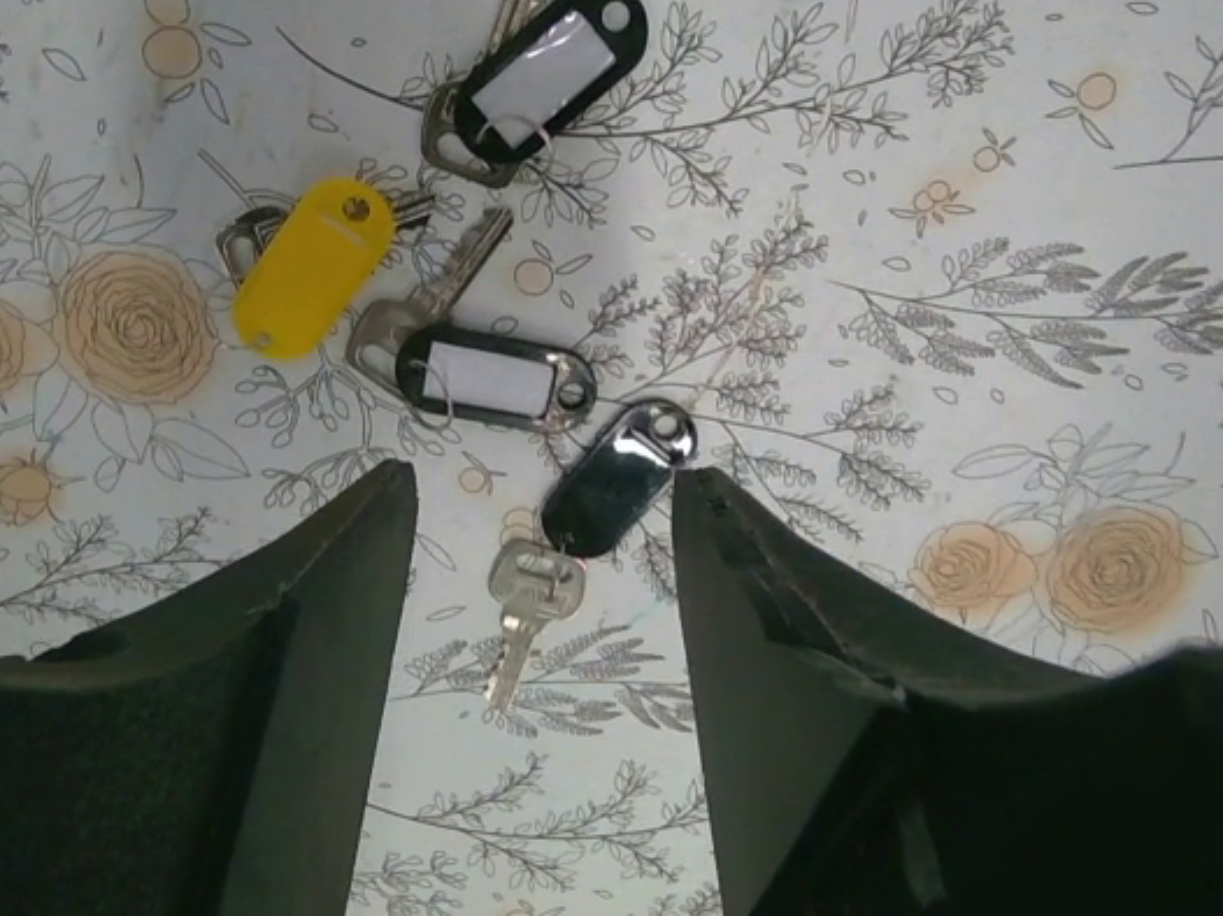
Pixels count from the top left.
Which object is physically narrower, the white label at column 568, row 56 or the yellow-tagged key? The white label
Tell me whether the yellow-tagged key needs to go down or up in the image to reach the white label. Up
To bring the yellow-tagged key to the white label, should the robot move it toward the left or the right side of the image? Right
